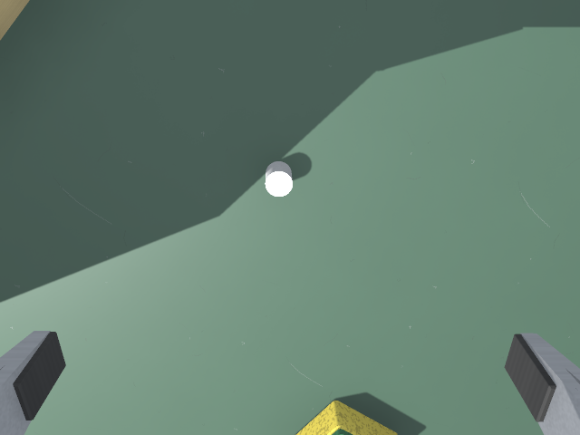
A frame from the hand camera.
the cap or pixel (x=272, y=392) nearest fingertips:
the cap
sideways alignment to pixel (x=66, y=362):
left 15.4 centimetres
TCP to pixel (x=168, y=149) along tool axis:
15.2 centimetres
fingertip aim correction toward pixel (x=168, y=149):
left 6.6 centimetres, then up 0.2 centimetres
Up or down in image to aim the gripper at pixel (x=66, y=362):
down
